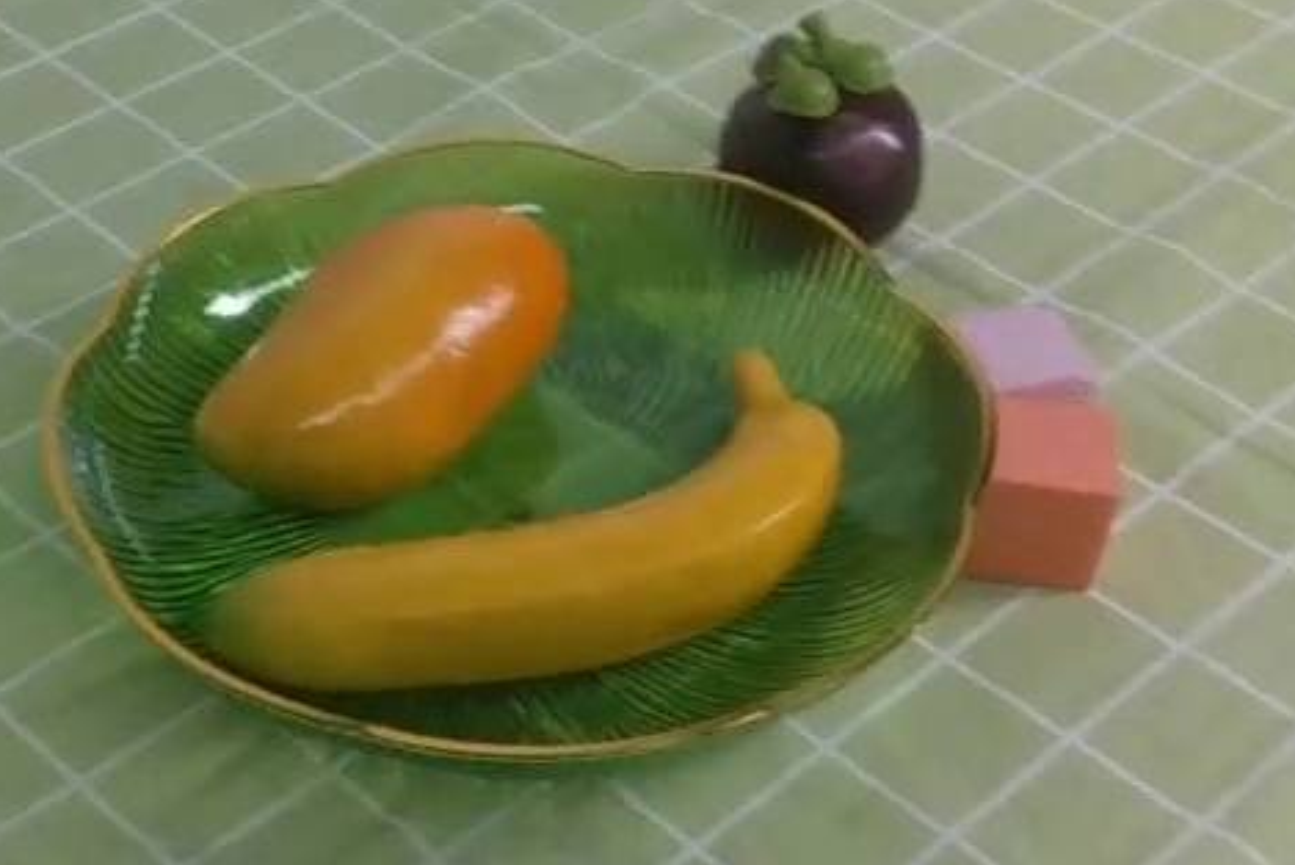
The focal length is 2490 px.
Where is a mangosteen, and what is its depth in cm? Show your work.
Pixel: (815, 142)
Opposite edges: (752, 82), (921, 170)
Apparent size = √((921 − 752)² + (170 − 82)²) = 191 px
Physical size ≈ 5.7 cm
Distance = focal length × physical size ÷ apparent size = 2490 × 5.7 ÷ 191 = 74.3 cm
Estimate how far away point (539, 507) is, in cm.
68.7
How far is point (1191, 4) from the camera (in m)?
0.920
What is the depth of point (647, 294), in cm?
72.3
